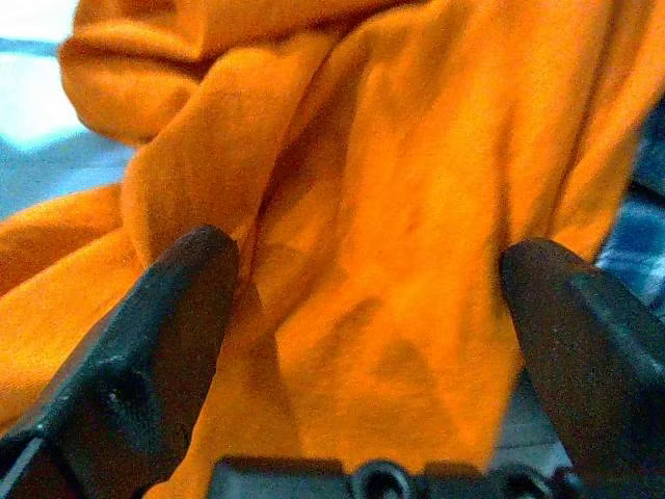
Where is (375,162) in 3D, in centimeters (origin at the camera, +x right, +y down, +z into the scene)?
(1.2, -2.2, 11.0)

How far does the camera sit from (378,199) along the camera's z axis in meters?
0.110

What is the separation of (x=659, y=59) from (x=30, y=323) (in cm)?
15.3

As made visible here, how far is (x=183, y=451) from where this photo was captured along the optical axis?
75mm

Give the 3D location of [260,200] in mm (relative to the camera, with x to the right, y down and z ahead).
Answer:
(-18, -12, 109)

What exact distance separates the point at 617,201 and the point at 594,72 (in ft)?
0.102

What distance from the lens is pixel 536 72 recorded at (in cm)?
9.7

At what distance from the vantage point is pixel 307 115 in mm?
109

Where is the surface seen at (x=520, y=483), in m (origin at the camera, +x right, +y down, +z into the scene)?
(0.027, 0.033, 0.059)

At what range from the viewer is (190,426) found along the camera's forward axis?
78mm

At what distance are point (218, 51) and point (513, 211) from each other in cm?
8.2

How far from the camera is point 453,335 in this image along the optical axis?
0.101m

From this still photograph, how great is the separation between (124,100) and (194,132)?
0.032m

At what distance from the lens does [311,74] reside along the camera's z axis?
0.105m

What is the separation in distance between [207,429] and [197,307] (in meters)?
0.033

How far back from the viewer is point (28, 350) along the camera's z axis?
0.308ft

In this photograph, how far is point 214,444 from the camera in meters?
0.093
